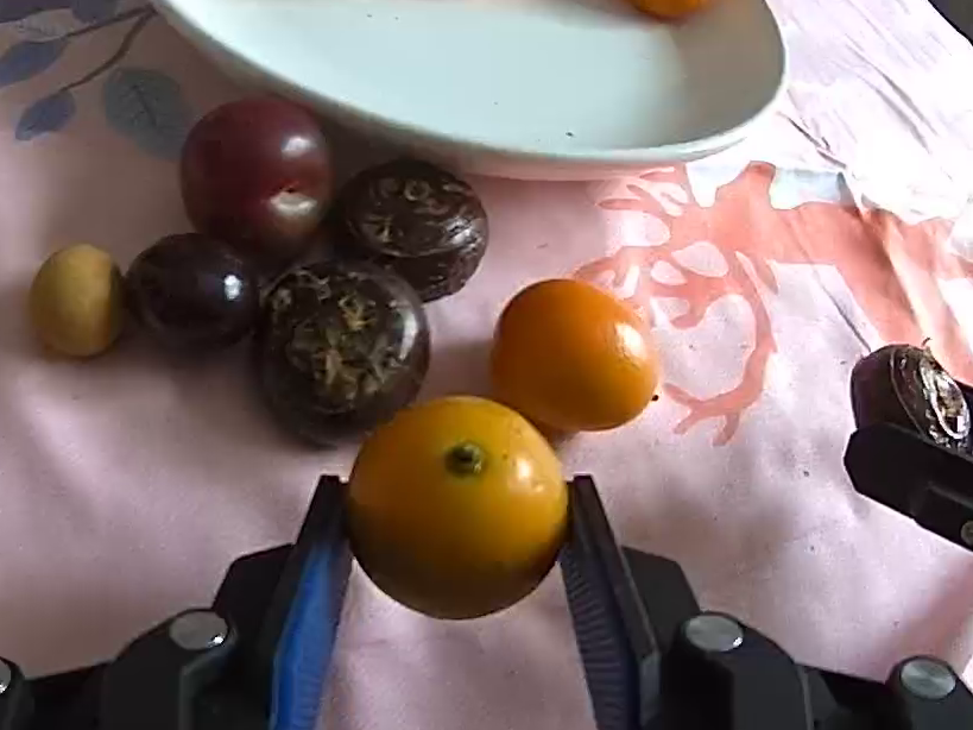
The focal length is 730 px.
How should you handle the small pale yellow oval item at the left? Grip it gently so it doesn't get squashed
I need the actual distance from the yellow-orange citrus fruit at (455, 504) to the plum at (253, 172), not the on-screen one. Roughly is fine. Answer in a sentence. distance from the yellow-orange citrus fruit at (455, 504) to the plum at (253, 172) is roughly 4 inches
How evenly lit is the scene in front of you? The lighting is uneven, with a bright, washed-out area at the upper right and softer shadows elsewhere.
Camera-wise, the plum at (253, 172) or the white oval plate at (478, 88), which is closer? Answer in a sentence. Comparing how far the plum at (253, 172) and the white oval plate at (478, 88) are from the camera, the nearer is the plum.
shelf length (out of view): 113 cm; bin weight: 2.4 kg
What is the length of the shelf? 113 cm
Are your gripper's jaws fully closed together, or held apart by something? Held apart, gripping a round fruit
